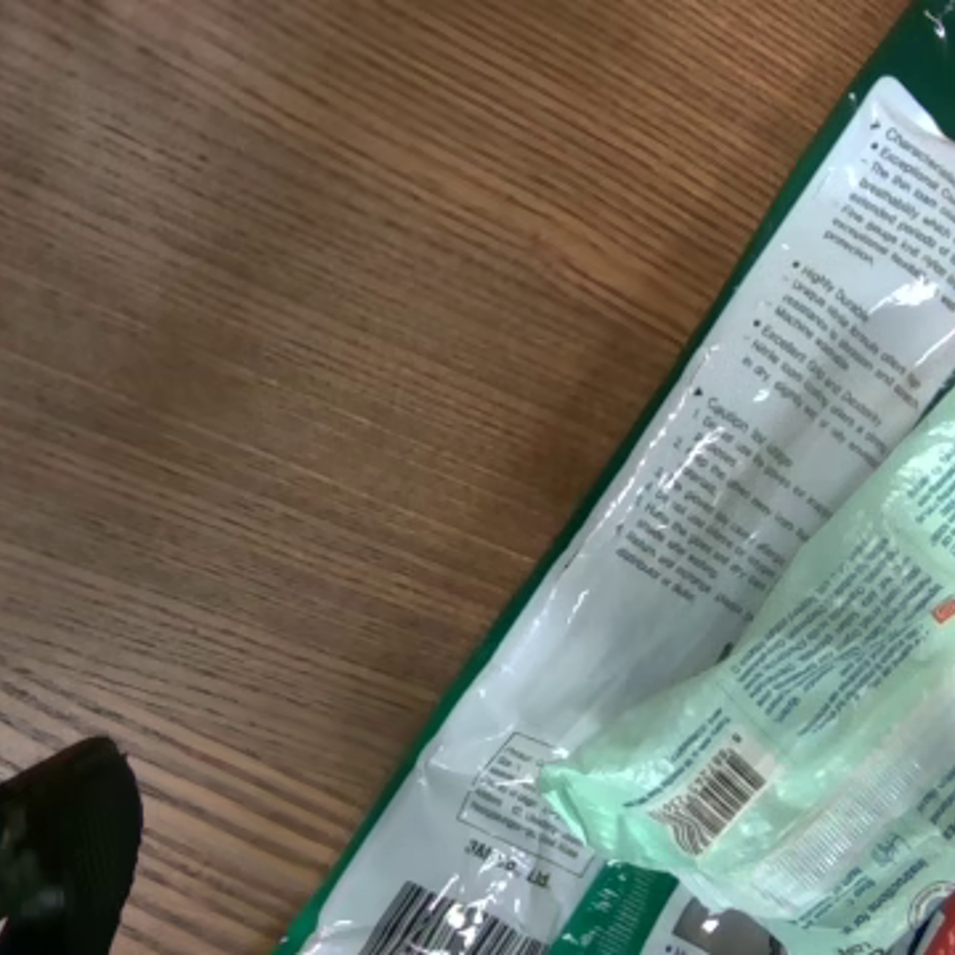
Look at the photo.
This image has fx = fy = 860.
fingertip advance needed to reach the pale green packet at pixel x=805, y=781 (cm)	5.1
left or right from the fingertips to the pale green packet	right
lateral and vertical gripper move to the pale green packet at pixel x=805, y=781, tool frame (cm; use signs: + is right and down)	(4.2, 5.1)
